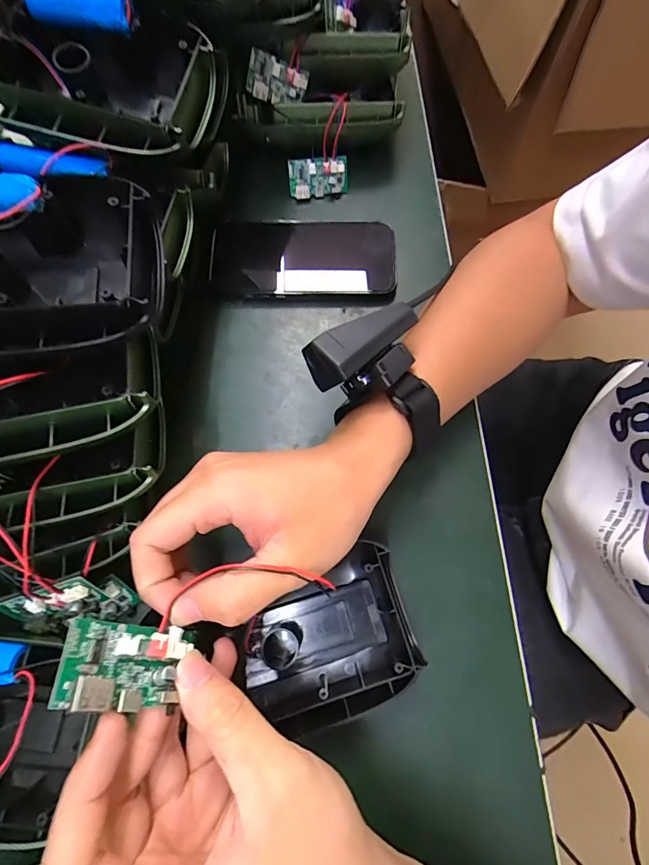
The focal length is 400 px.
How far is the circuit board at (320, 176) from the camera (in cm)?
38.5
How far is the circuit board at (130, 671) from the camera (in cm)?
16.2
